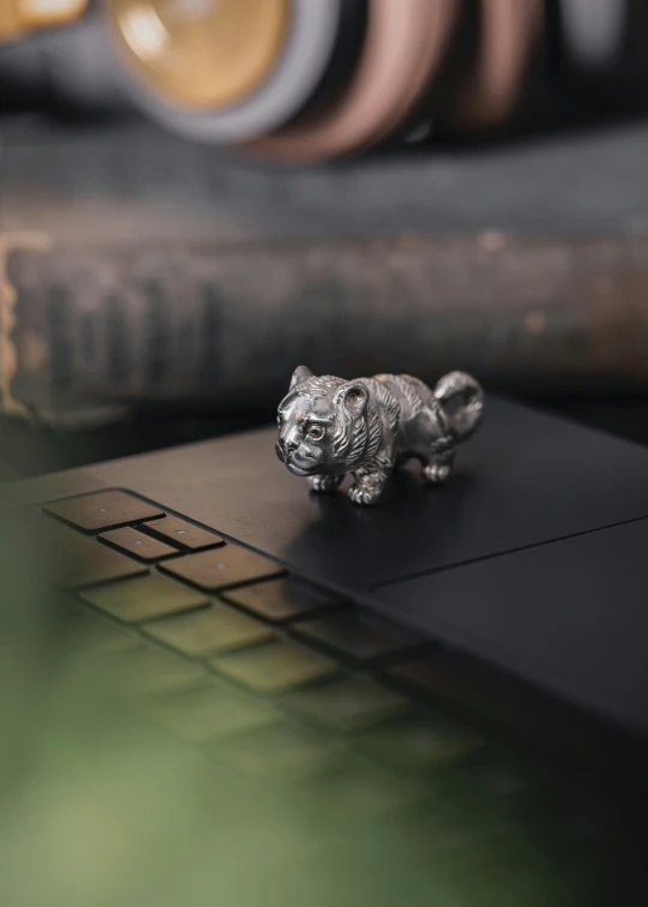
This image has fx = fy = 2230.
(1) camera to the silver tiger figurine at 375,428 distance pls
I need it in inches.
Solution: 16.0 in
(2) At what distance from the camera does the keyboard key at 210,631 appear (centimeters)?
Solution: 35.9 cm
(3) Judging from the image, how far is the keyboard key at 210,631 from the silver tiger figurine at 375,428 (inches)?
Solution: 2.5 in
